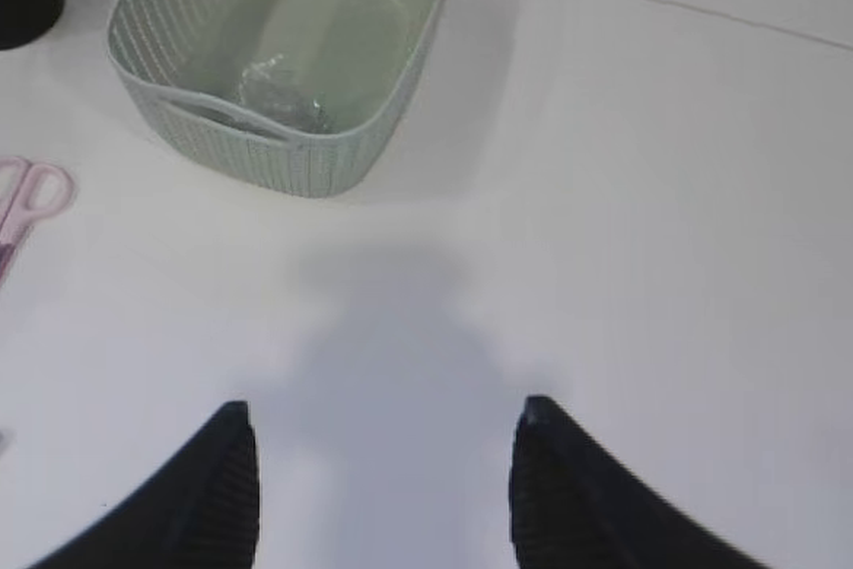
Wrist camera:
Would moving the gripper left take it toward the pink scissors at pixel [12, 212]?
1. Yes
2. No
Answer: 1. Yes
Relative to the pink scissors at pixel [12, 212], is the basket at pixel [271, 59] on the left or the right in the image?
1. right
2. left
Answer: 1. right
With a forward move of 100 centimeters, do the fingertips end up short of where they'd be level with the basket at pixel [271, 59]?
1. Yes
2. No
Answer: 2. No
If the basket at pixel [271, 59] is your reference, is the pink scissors at pixel [12, 212] up or down in this image?
1. up
2. down
Answer: 2. down
